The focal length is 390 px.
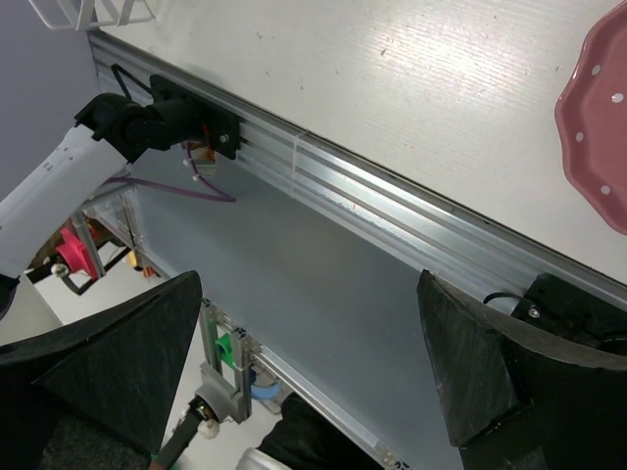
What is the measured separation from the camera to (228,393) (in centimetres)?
102.6

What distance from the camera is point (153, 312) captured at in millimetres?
108

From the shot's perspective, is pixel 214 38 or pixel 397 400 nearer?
pixel 214 38

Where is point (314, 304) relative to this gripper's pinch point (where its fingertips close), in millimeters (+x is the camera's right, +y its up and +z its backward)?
(-5, -96, -474)

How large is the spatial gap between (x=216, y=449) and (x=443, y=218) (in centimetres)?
221.0

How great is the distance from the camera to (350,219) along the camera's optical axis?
48.1 centimetres

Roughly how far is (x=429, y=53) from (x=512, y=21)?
68mm

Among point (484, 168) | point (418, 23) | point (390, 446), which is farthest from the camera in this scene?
point (390, 446)

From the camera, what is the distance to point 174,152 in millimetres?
685

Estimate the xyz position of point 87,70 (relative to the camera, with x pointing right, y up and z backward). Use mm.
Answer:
(-438, 304, -716)

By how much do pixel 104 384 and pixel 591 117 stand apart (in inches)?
12.75

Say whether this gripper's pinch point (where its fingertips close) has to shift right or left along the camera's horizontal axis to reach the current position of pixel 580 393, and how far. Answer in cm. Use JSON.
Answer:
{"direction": "right", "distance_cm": 4.2}

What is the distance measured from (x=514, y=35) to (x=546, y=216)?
14.9cm

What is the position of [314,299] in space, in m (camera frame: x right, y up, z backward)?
(-0.010, -0.106, -0.617)

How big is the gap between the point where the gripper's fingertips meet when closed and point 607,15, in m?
0.249

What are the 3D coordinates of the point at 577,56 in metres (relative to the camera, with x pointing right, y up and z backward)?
(0.179, 0.123, -0.266)

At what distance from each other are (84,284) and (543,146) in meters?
1.990

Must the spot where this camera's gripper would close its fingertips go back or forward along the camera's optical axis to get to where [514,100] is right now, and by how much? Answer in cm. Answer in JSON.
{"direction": "forward", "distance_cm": 15.5}

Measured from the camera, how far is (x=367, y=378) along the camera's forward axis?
623 mm

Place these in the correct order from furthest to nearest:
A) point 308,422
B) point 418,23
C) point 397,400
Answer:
point 308,422, point 397,400, point 418,23

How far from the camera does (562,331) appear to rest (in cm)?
35.8

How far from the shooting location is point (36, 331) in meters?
0.940

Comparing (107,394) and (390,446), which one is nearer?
(107,394)

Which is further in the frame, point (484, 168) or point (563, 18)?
point (484, 168)

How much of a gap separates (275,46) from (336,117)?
108 mm

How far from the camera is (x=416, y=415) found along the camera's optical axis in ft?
1.920

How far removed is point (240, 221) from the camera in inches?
25.67
